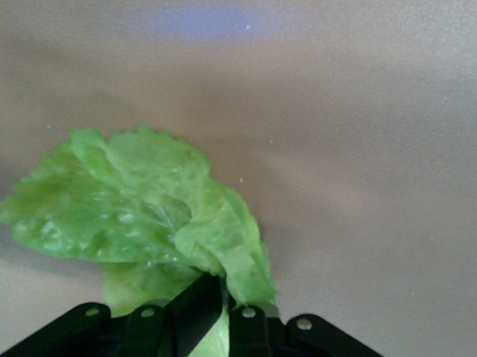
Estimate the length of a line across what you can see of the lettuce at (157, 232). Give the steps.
True span ≈ 9.6 cm
Endpoints: (50, 152), (251, 303)
Span in the image = √((251 − 50)² + (303 − 152)²) = 251 px
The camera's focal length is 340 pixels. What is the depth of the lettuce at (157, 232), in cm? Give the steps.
Distance = focal length × true span / span in the image = 340 × 9.6 / 251 = 13.0 cm
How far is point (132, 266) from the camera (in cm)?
14.5
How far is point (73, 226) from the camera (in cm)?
13.2
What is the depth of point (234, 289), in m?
0.126
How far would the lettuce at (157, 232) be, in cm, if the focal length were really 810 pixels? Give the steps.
Distance = focal length × true span / span in the image = 810 × 9.6 / 251 = 31.0 cm
